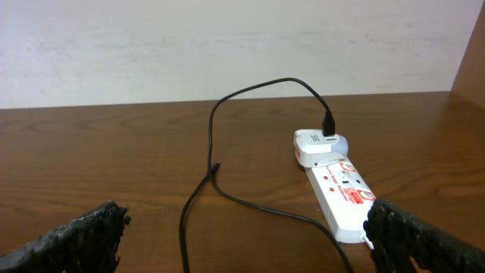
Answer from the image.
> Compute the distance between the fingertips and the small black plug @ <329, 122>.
About 282 mm
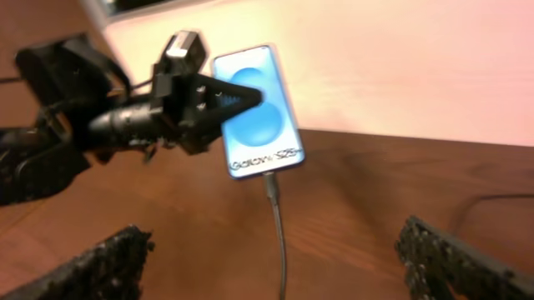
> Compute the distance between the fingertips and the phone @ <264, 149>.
About 173 mm
